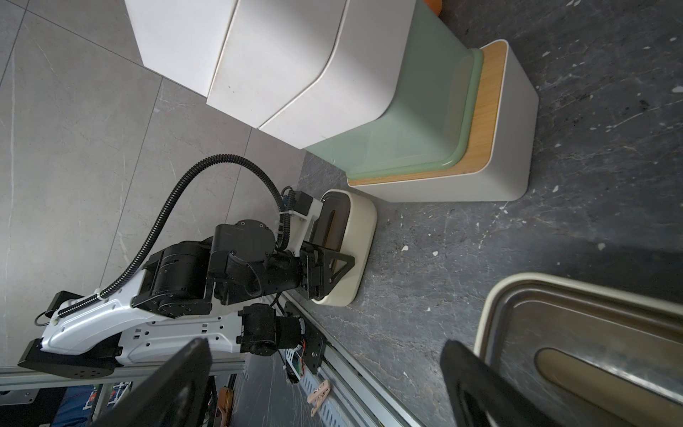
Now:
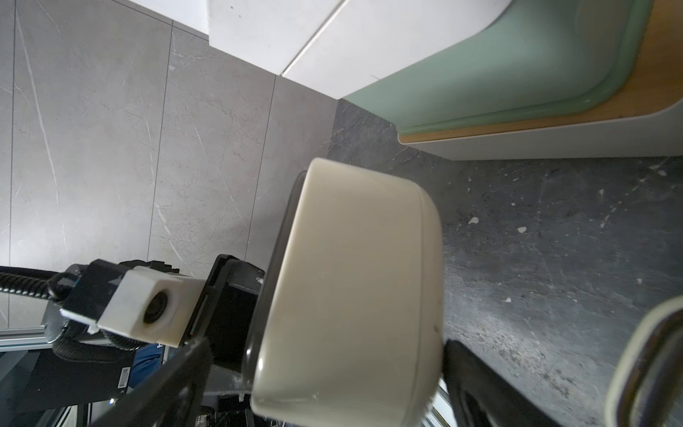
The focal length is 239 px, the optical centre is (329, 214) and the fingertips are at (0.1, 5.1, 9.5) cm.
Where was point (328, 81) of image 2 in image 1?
[292, 136]
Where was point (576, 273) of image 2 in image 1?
[467, 283]
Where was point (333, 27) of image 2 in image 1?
[295, 105]
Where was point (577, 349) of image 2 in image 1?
[471, 340]
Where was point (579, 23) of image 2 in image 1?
[431, 120]
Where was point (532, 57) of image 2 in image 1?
[410, 136]
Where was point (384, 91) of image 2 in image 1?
[332, 146]
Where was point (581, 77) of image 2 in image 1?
[440, 150]
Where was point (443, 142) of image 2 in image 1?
[377, 186]
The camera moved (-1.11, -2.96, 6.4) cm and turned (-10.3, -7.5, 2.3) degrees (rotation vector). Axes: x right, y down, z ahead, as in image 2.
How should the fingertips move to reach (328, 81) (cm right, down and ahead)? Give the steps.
Match in image 1: (292, 136)
Lens distortion: small
Without the rotation = (292, 136) rotated by (10.3, 7.5, -2.3) degrees = (318, 87)
Shift in x = 318 - 328 = -10 px
Pixels from centre = 318 - 329 = -11 px
Depth = (focal length * move right - pixels from centre * move ahead) / shift = (239 * (-1.11) - (-11) * 6.4) / (-10) = (-265.29 - (-70.4)) / (-10) = -194.89 / (-10) = 19.5 cm
Right of the camera: about 0.0 cm
Down from the camera: about -10.1 cm
Offset = (right, down, depth) - fingertips = (0.0, -10.1, 19.5) - (0.1, 5.1, 9.5) = (-0.1, -15.2, 10.0) cm
Between the fingers? no
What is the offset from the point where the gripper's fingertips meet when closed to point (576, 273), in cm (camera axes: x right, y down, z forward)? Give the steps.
Match in image 1: (467, 283)
Lens distortion: small
Without the rotation = (467, 283) rotated by (10.3, 7.5, -2.3) degrees = (509, 236)
Shift in x = 509 - 576 = -67 px
Pixels from centre = 509 - 329 = 180 px
Depth = (focal length * move right - pixels from centre * move ahead) / shift = (239 * (-1.11) - 180 * 6.4) / (-67) = (-265.29 - 1152) / (-67) = -1417.29 / (-67) = 21.2 cm
Right of the camera: about 22.0 cm
Down from the camera: about 4.9 cm
Offset = (right, down, depth) - fingertips = (22.0, 4.9, 21.2) - (0.1, 5.1, 9.5) = (21.9, -0.2, 11.7) cm
Between the fingers? no
